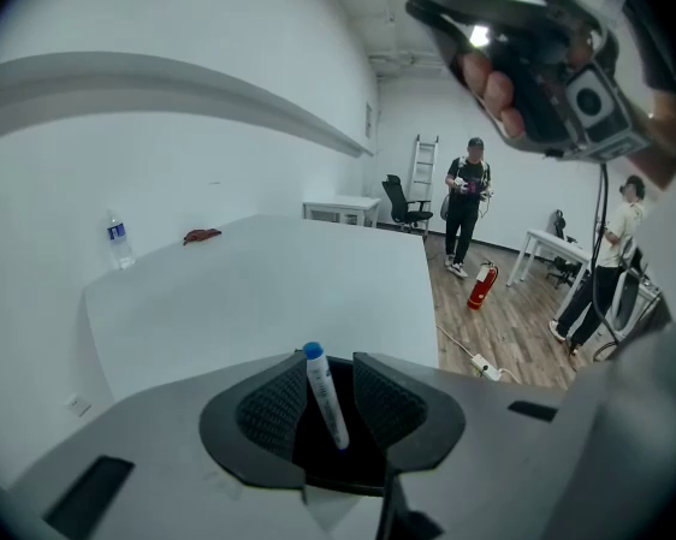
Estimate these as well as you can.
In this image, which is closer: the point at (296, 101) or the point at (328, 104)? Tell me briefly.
The point at (296, 101).
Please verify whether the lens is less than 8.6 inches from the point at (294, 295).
No
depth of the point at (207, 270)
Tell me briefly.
Roughly 16.8 inches from the viewpoint.
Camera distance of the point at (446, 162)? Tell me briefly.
I'd say 101.6 inches.
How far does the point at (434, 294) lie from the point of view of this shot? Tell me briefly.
It's about 61.2 inches away.
